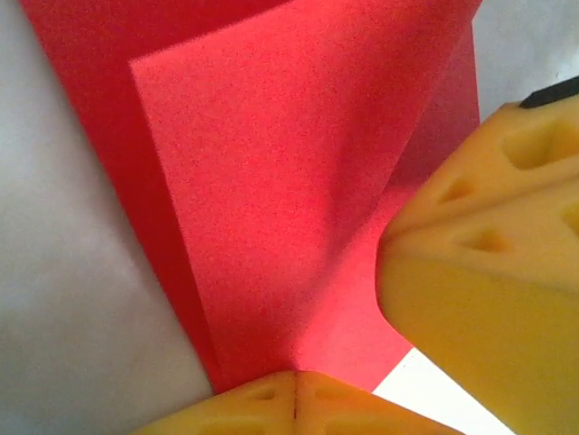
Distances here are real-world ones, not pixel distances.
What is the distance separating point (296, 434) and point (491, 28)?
111mm

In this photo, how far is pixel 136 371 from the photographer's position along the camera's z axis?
6.9 cm

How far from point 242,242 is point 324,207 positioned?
0.016 m

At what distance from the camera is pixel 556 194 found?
0.187 ft

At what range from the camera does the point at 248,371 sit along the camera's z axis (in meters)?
0.081

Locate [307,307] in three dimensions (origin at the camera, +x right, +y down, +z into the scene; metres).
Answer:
(0.003, 0.016, 0.082)

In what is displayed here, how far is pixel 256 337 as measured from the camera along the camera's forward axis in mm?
78

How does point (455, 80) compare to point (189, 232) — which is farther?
point (455, 80)

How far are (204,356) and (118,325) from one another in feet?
0.055

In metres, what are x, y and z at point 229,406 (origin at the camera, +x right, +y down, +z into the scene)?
(-0.010, 0.032, 0.074)

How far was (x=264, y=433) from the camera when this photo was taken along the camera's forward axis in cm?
6.8

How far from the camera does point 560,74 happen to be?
0.155 m

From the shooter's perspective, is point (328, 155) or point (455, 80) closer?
point (328, 155)

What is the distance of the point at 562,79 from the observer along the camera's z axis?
15.8 cm

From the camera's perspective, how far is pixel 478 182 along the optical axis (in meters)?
0.065

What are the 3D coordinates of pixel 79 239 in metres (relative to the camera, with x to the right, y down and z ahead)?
(-0.028, 0.003, 0.060)

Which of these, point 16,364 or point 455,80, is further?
point 455,80

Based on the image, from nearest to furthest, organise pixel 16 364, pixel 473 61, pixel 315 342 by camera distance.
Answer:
1. pixel 16 364
2. pixel 315 342
3. pixel 473 61

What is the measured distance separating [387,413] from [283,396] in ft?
0.058

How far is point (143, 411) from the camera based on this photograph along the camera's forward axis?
0.234ft

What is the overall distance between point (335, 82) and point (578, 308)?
3.9cm

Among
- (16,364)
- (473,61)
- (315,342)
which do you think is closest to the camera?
(16,364)
